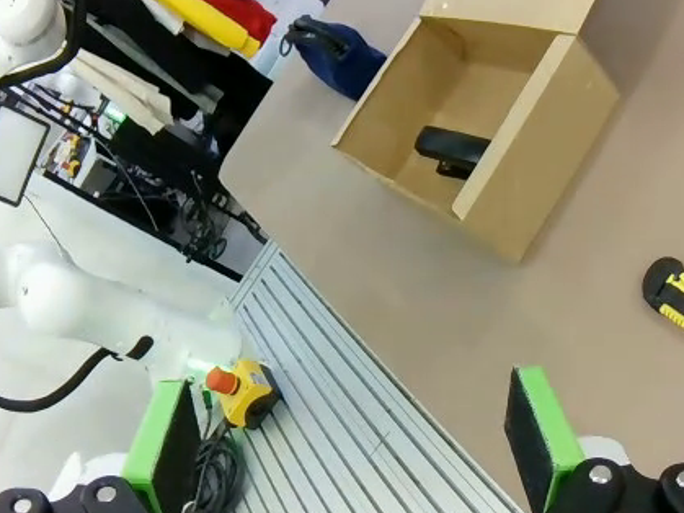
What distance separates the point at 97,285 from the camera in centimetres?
84.3

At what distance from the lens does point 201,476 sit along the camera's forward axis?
909 mm

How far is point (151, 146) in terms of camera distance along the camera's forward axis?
2705 mm

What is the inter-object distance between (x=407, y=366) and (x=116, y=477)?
456 millimetres

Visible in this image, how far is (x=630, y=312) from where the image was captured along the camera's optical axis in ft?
1.296

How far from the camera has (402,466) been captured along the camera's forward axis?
2.165 ft

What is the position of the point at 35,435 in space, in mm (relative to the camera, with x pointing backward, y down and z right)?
(-1995, 704, -1174)

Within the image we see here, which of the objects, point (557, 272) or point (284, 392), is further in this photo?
point (284, 392)

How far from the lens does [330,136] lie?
828 millimetres

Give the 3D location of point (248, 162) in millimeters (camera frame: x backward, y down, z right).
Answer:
(-993, -160, -160)

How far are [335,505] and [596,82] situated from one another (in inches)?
22.50

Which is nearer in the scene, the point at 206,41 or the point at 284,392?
the point at 284,392

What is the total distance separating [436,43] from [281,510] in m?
0.642

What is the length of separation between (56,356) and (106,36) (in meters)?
1.131

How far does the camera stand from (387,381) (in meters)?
0.737

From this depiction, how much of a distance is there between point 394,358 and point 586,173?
0.245m

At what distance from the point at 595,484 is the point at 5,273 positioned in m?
0.839

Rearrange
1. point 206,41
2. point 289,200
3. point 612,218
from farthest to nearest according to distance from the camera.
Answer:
point 206,41 → point 289,200 → point 612,218

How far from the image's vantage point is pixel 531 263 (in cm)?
48.2

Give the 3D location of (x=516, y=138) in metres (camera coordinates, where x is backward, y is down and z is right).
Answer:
(-0.438, -0.091, 0.136)

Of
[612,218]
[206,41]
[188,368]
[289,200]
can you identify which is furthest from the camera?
[206,41]

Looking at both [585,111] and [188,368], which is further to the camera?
[188,368]

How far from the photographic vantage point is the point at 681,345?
356 mm
